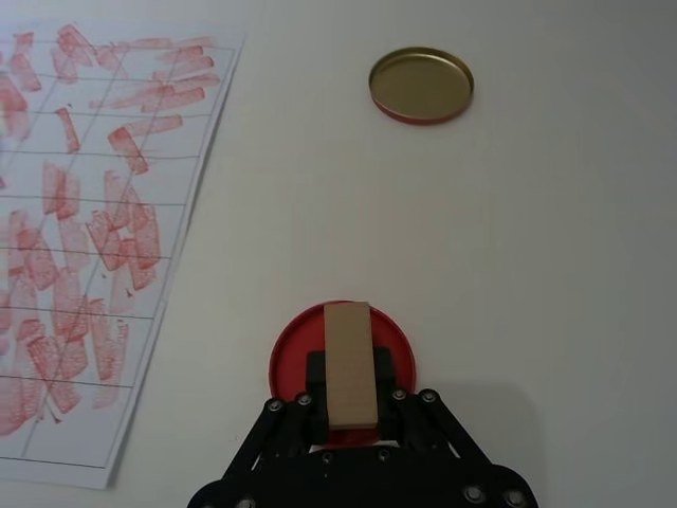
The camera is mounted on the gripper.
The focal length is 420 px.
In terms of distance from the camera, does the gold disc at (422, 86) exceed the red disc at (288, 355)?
Yes
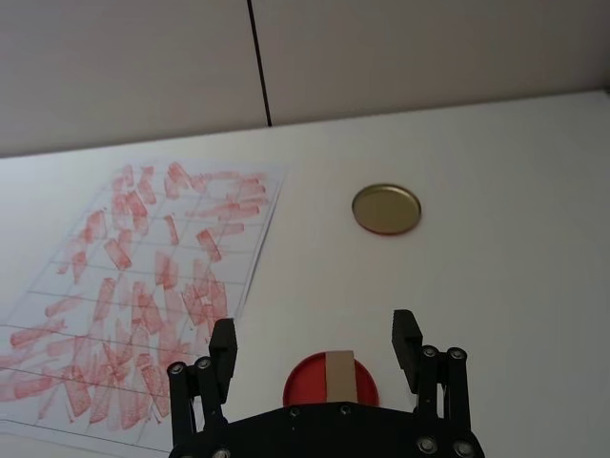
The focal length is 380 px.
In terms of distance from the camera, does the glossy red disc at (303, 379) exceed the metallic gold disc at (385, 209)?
No
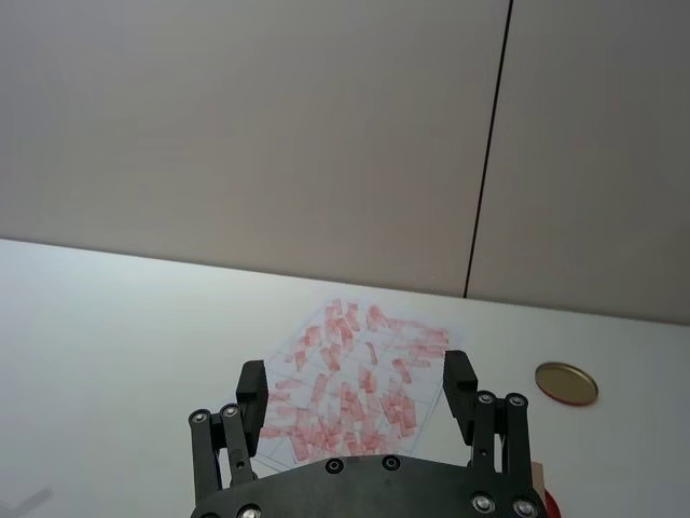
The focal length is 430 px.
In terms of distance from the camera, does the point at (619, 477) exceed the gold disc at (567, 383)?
No
